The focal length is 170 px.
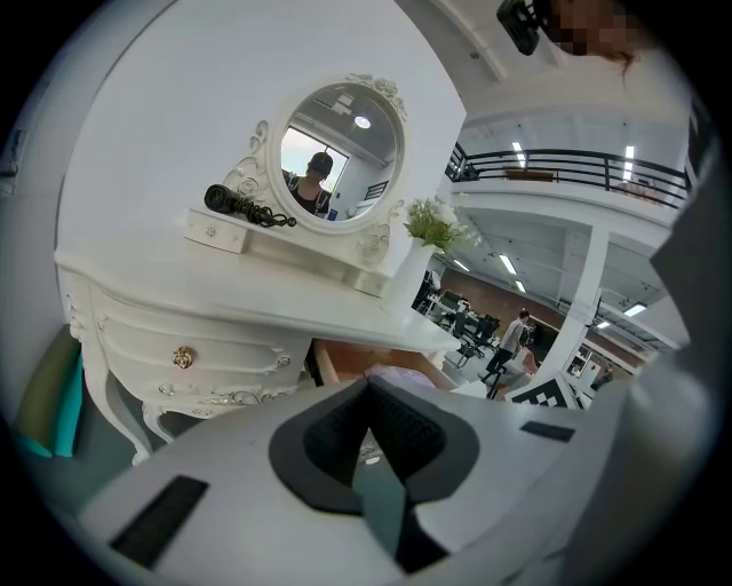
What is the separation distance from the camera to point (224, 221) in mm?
350

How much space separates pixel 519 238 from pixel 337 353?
4251 millimetres

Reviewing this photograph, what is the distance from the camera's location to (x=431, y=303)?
579.7 centimetres

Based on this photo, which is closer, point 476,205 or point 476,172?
point 476,205

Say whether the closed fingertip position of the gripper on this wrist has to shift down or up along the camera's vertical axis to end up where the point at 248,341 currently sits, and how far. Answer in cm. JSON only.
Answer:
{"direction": "down", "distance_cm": 2.4}

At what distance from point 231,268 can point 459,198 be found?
11.373 ft

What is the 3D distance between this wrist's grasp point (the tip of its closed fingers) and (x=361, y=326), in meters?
0.216

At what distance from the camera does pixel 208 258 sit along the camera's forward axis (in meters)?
0.301

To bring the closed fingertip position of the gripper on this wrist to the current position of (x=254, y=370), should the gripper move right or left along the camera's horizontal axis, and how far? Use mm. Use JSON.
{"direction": "left", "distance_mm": 196}

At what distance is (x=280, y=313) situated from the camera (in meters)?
0.243

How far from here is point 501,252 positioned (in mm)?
3845

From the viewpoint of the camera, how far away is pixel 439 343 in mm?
443

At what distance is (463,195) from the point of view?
8.464 ft

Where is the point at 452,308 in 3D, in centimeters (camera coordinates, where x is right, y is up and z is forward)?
(290.1, -59.5, 531.5)

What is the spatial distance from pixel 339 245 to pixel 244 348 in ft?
1.621

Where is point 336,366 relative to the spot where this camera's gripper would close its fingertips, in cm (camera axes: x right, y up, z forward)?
(-7.2, -12.4, 26.9)

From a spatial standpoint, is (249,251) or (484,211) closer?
(249,251)

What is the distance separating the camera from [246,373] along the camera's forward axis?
24.5 centimetres

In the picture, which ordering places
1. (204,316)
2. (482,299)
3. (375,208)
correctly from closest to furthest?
(204,316), (375,208), (482,299)

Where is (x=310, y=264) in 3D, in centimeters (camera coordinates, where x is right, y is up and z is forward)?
(-19.6, 9.3, 60.8)

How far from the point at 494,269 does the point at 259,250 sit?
19.673ft

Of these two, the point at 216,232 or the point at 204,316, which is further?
the point at 216,232

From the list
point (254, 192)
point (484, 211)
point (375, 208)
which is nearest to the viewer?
point (254, 192)

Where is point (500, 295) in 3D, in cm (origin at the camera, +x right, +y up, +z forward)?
(461.7, -18.4, 497.6)

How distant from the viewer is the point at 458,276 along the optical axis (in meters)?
5.684

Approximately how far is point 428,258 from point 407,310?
169 mm

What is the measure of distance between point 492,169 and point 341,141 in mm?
3681
